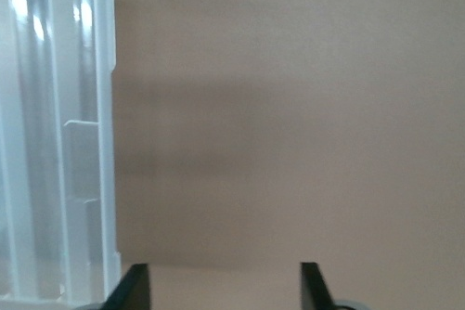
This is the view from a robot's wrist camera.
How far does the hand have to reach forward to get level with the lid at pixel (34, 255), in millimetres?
228 millimetres.
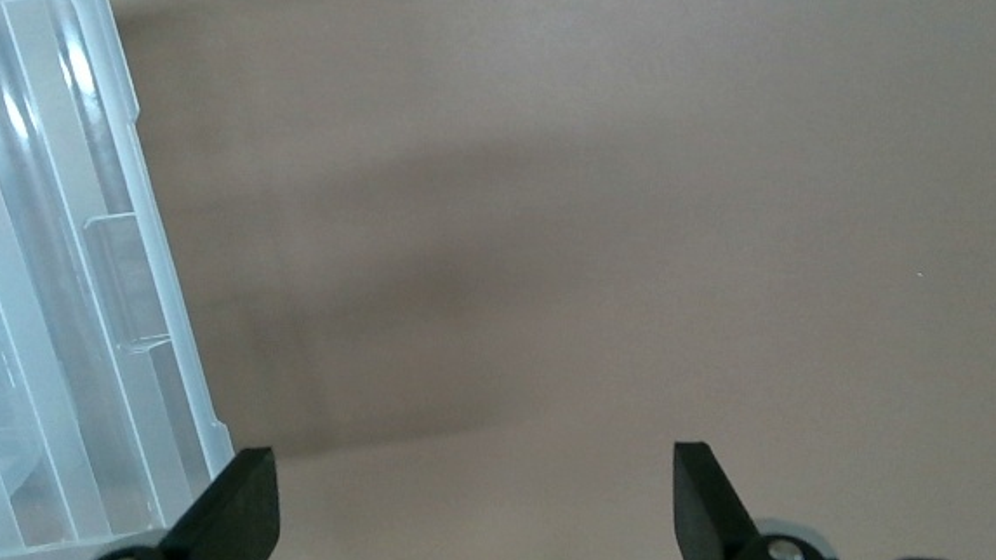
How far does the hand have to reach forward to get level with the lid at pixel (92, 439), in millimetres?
260 millimetres.
